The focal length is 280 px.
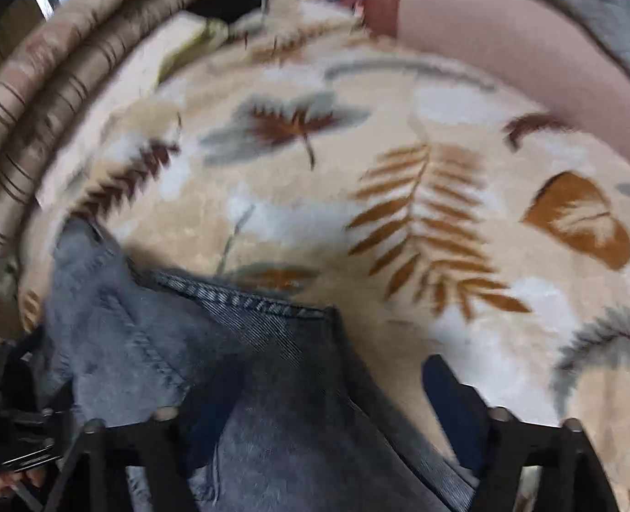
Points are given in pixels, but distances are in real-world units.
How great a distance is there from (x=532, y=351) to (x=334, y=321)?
142 millimetres

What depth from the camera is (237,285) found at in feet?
0.620

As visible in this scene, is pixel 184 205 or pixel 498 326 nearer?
pixel 498 326

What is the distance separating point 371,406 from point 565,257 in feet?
0.653

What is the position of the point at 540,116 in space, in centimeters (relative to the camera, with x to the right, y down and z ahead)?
(29.4, -19.7, 25.1)

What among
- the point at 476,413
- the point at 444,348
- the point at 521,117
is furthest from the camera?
the point at 521,117

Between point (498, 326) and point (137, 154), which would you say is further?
point (137, 154)

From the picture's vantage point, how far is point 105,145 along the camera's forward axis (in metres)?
0.241

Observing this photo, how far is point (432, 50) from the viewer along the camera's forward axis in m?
0.336

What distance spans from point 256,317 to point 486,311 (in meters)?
0.151

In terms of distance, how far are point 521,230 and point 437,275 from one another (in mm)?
91

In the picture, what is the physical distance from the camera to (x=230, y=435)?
0.131m

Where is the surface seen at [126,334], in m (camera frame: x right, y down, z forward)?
(-0.127, 0.049, 0.152)

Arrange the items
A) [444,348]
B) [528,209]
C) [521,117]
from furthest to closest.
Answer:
[521,117]
[528,209]
[444,348]

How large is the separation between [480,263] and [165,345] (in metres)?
0.218

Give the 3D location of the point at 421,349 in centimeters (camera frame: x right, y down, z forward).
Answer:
(6.5, 5.6, 15.7)

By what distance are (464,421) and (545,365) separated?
0.450 ft

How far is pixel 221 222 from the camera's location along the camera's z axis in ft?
0.696

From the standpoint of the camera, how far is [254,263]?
194mm

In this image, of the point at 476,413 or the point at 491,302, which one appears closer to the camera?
the point at 476,413

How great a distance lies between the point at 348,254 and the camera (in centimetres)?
19.1

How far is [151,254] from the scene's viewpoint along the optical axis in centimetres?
21.1

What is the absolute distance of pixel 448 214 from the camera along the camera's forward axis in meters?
0.196
